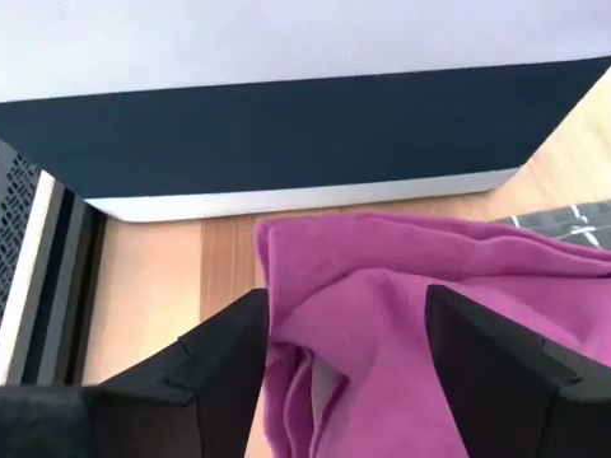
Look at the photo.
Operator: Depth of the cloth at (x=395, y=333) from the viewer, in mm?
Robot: Roughly 159 mm
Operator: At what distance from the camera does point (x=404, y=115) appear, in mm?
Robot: Roughly 148 mm
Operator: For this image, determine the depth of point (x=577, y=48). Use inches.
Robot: Roughly 4.9 in
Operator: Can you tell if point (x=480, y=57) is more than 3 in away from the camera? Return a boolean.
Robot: True
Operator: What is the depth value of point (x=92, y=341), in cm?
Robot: Roughly 18.5 cm
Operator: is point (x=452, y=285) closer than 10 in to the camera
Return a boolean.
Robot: True
